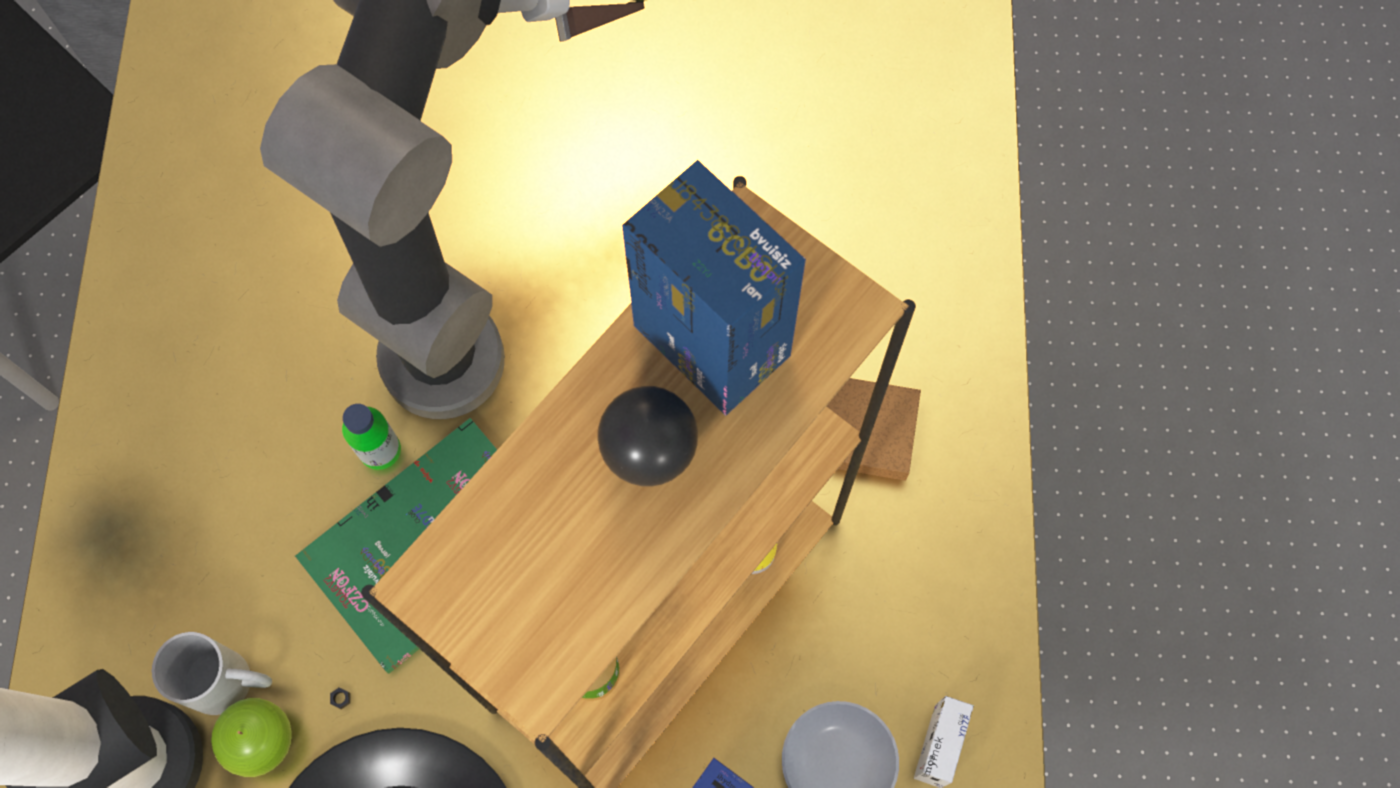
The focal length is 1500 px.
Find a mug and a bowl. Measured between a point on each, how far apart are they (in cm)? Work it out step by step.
Mug: at (198, 670), depth ≈ 159.5 cm
Bowl: at (840, 749), depth ≈ 156.7 cm
Gap in the image plane ≈ 68.4 cm
Depth gap = 159.5 - 156.7 = 2.8 cm
Distance = sqrt(gap in the image plane^2 + depth gap^2) = sqrt(68.4^2 + 2.8^2) = 68.5 cm
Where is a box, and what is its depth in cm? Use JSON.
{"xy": [943, 742], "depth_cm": 149.9}
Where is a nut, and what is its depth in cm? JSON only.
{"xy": [335, 694], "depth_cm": 158.4}
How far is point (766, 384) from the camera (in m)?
1.04
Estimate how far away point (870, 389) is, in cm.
166.6
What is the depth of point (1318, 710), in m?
2.43
